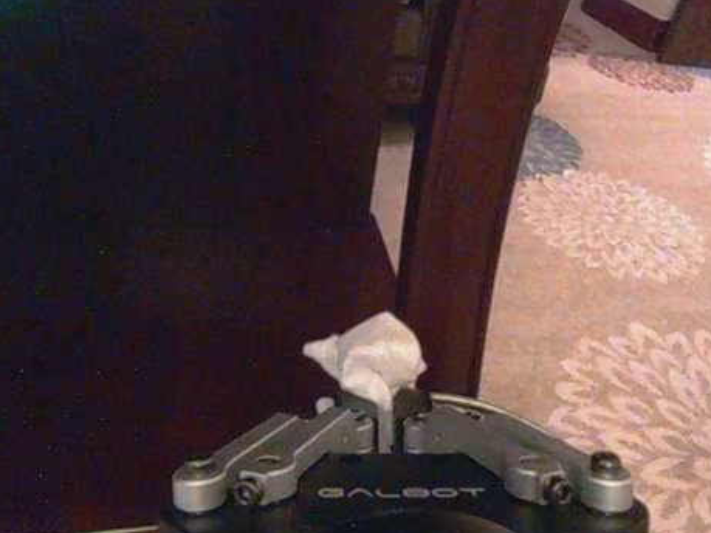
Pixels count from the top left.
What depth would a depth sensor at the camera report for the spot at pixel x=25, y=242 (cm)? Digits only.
73.4
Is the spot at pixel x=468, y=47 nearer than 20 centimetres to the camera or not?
No.
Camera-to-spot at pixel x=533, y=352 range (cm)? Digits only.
79.1
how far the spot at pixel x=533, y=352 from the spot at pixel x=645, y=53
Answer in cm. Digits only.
144.7
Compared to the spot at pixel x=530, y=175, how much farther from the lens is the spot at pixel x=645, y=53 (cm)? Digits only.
67.5
